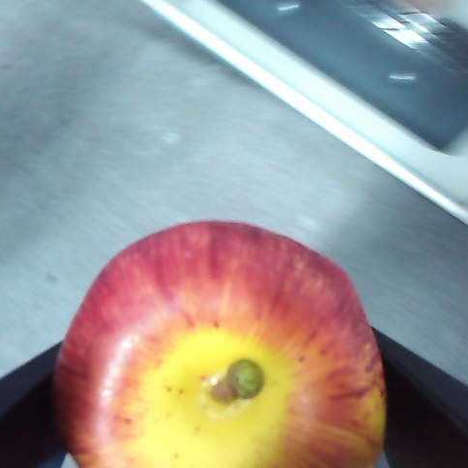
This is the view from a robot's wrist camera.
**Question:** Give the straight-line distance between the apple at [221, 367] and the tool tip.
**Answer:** 0.046 m

